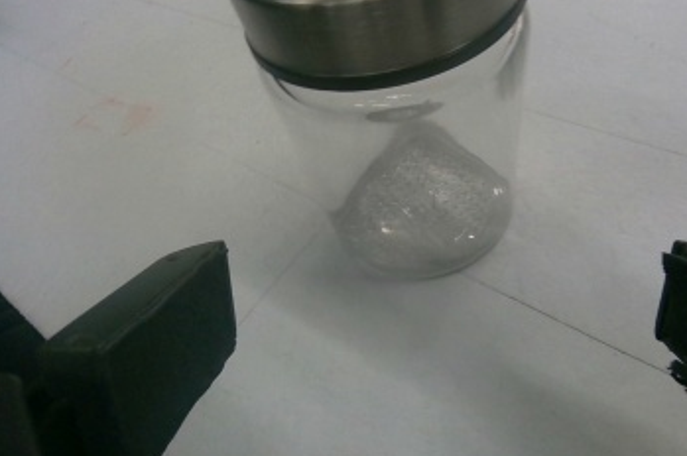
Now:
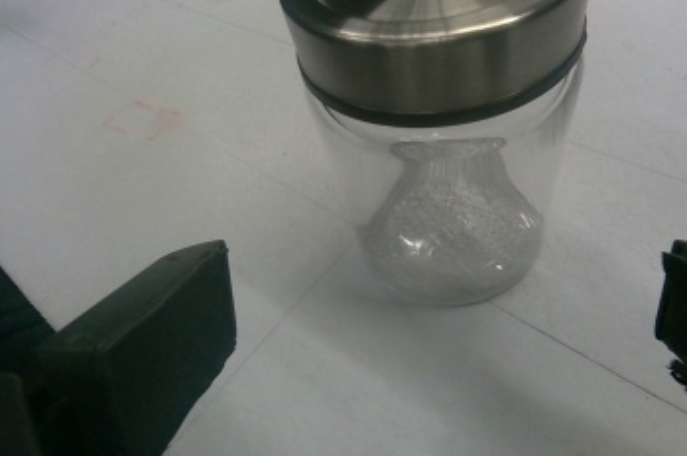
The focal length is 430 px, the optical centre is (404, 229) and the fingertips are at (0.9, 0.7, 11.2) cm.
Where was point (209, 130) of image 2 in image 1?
[182, 123]
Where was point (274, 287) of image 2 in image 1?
[249, 271]
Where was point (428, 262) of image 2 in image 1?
[400, 236]
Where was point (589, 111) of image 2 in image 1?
[555, 81]
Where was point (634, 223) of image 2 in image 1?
[603, 188]
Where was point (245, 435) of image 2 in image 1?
[224, 414]
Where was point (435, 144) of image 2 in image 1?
[389, 108]
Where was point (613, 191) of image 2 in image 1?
[581, 159]
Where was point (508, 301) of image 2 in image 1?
[480, 270]
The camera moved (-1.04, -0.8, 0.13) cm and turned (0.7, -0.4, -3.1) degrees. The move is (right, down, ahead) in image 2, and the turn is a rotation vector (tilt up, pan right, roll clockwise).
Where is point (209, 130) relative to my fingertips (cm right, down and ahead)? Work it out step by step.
Same point in image 1: (182, 123)
Lens distortion: small
Corrected for the turn = (182, 123) rotated by (-0.7, 0.4, 3.1) degrees = (192, 117)
Parallax in x = 192 − 209 = -17 px
Pixels from centre = 192 − 404 = -212 px
Depth = (focal length × move right − pixels from centre × move ahead) / parallax = (430 × (-1.04) − (-212) × 0.13) / (-17) = (-447.2 − (-27.56)) / (-17) = -419.64 / (-17) = 24.7 cm
Right of the camera = (x − centre x) × depth / focal length = (209 − 404) × 24.7 / 430 = -11.2 cm
Down from the camera = (y − centre y) × depth / focal length = (130 − 229) × 24.7 / 430 = -5.7 cm
From the fingertips = (right, down, depth) − fingertips = (-11.2, -5.7, 24.7) − (0.9, 0.7, 11.2) = (-12.1, -6.4, 13.5) cm
If I closed now, would that point be between the fingertips? no
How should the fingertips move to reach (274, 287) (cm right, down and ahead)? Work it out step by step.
Same point in image 1: (249, 271)
Lens distortion: small
Corrected for the turn = (249, 271) rotated by (-0.7, 0.4, 3.1) degrees = (250, 268)
Parallax in x = 250 − 274 = -24 px
Pixels from centre = 250 − 404 = -154 px
Depth = (focal length × move right − pixels from centre × move ahead) / parallax = (430 × (-1.04) − (-154) × 0.13) / (-24) = (-447.2 − (-20.02)) / (-24) = -427.18 / (-24) = 17.8 cm
Right of the camera = (x − centre x) × depth / focal length = (274 − 404) × 17.8 / 430 = -5.4 cm
Down from the camera = (y − centre y) × depth / focal length = (287 − 229) × 17.8 / 430 = 2.4 cm
From the fingertips = (right, down, depth) − fingertips = (-5.4, 2.4, 17.8) − (0.9, 0.7, 11.2) = (-6.3, 1.7, 6.6) cm
If I closed now, would that point be between the fingertips? no
